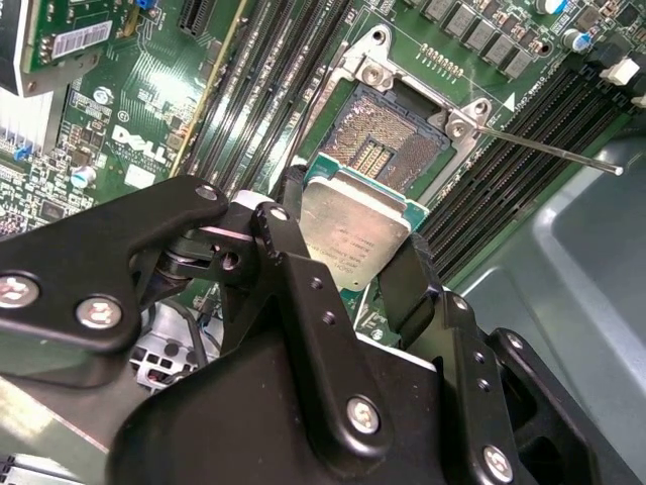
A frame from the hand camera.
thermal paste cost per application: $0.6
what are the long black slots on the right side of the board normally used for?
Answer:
holding memory sticks
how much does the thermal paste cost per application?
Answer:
it costs $0.6 per application.
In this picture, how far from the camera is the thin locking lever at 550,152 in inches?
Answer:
About 5.5 inches from the camera.
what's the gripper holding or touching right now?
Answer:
it seems to be holding a square silver cpu with green edges.
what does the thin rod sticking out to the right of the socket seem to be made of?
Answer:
it looks like it's made of metal.
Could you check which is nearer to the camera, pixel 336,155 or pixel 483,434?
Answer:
Pixel 483,434 is nearer the lens.
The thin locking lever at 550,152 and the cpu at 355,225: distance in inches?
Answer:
They're about 2.9 inches apart.
